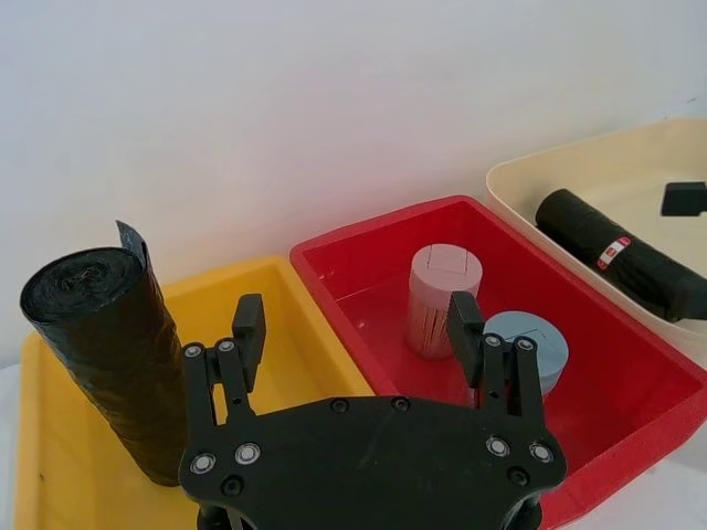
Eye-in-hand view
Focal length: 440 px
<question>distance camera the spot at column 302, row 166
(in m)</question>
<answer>0.364 m</answer>
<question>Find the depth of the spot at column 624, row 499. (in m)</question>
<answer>0.281 m</answer>
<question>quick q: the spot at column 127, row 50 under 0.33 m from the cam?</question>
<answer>yes</answer>
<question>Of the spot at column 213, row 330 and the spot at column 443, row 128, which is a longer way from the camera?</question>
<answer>the spot at column 443, row 128</answer>
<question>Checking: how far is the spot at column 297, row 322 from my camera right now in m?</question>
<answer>0.334 m</answer>
